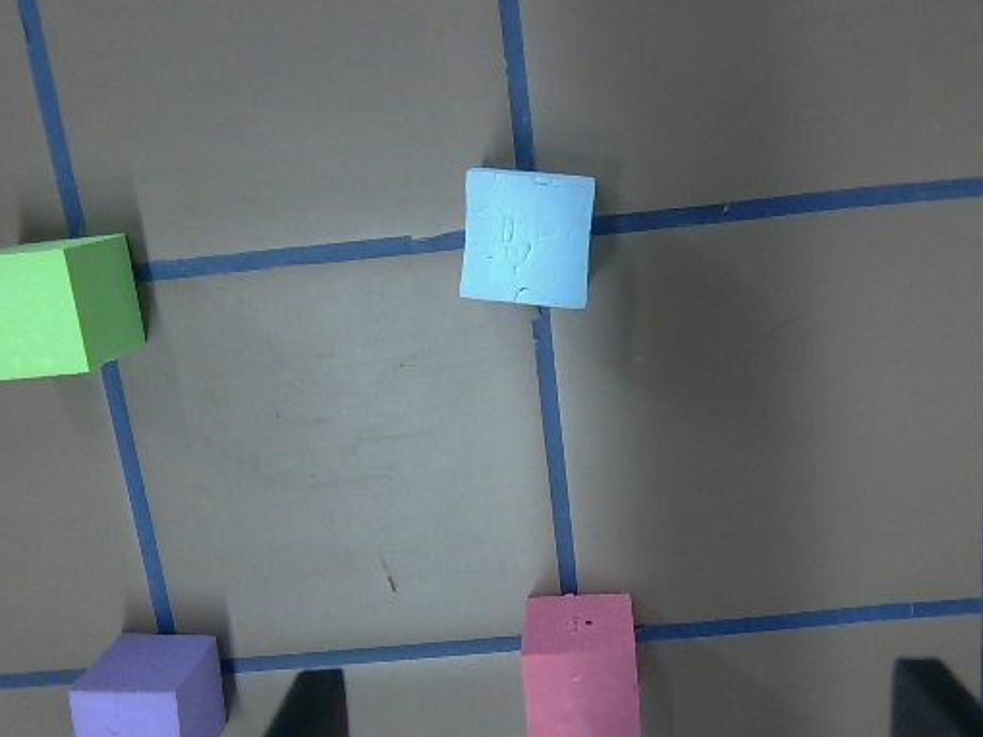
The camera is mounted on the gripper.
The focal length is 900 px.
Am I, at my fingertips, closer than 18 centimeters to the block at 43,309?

no

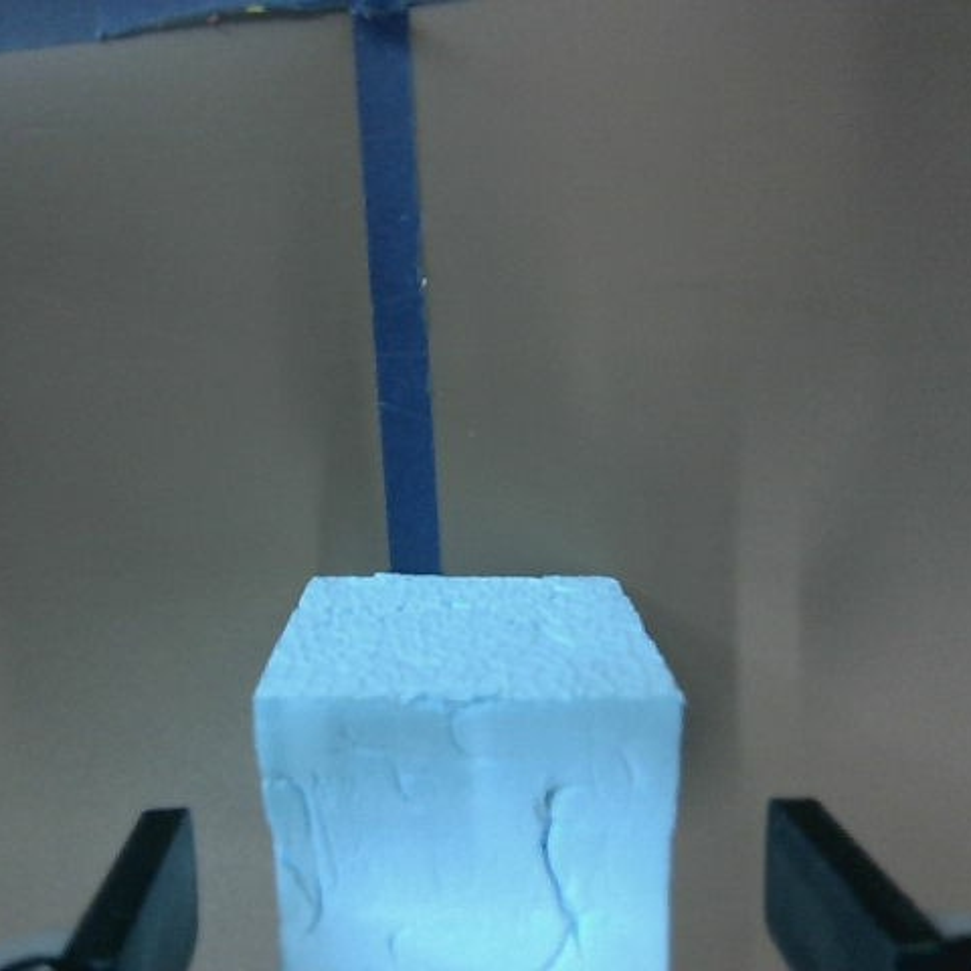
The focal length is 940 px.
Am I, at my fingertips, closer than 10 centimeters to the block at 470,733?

yes

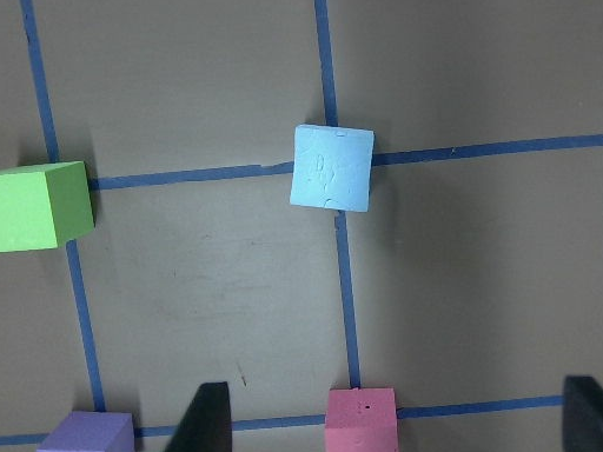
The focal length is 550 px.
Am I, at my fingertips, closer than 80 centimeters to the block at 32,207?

yes

